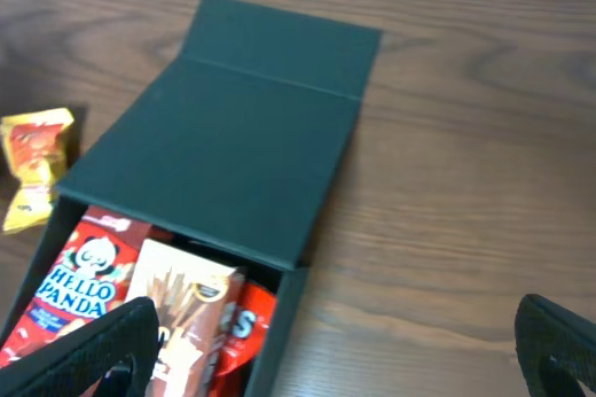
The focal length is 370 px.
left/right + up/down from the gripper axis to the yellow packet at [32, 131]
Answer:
Left: 29.3 cm and down: 2.7 cm.
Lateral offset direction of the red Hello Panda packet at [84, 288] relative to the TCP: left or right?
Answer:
Left.
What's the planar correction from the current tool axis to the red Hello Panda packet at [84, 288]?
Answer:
Left: 18.6 cm and down: 11.1 cm.
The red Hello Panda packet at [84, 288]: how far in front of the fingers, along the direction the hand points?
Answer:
14.7 cm.
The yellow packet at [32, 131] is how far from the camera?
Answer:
35.9 cm.
